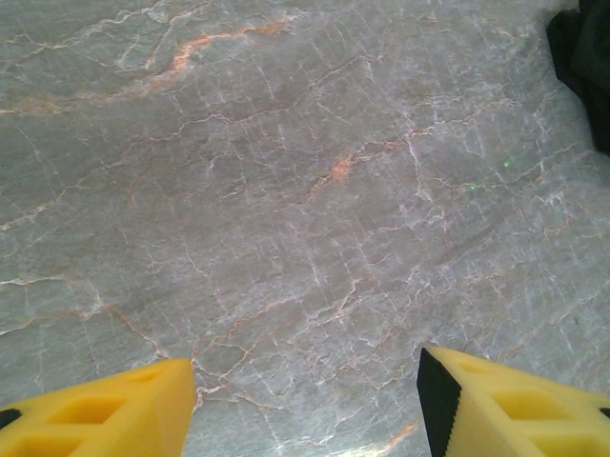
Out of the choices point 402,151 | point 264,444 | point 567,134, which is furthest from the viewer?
point 567,134

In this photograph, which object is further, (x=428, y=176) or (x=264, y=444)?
(x=428, y=176)

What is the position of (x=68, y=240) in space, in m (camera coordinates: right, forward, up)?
(-0.110, 0.177, -0.005)

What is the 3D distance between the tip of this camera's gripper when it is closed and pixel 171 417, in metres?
0.03

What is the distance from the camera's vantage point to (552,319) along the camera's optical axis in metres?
0.29

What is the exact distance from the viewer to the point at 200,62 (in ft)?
0.71

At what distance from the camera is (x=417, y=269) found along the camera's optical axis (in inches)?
9.88

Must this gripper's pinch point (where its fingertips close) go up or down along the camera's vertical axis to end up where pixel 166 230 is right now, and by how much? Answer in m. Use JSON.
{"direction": "up", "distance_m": 0.034}

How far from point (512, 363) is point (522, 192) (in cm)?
13.4

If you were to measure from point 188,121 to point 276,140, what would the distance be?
0.05 m

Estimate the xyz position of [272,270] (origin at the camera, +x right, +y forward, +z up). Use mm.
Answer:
(-16, 212, -23)

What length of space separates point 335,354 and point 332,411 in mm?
32

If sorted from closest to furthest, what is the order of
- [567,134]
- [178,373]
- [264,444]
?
1. [178,373]
2. [264,444]
3. [567,134]

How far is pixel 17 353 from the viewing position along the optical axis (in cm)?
16.3

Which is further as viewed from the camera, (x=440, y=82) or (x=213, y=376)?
(x=440, y=82)

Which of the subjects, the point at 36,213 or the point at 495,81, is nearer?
the point at 36,213

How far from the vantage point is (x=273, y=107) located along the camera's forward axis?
0.749ft

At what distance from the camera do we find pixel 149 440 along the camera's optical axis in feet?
0.23

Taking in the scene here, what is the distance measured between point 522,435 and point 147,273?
0.17m

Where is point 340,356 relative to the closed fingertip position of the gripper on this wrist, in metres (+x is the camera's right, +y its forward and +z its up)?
(0.023, 0.127, -0.040)

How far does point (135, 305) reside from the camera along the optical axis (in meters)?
0.18

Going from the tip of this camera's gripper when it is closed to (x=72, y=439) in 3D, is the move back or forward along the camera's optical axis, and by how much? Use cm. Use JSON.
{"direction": "back", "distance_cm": 3.5}

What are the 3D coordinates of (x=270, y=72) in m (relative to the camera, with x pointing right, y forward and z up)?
(-0.019, 0.231, 0.097)

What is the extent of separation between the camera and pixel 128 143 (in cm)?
19.3

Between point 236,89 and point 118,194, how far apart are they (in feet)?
0.30

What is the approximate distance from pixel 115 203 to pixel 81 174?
0.069 feet

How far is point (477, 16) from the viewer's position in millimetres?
314
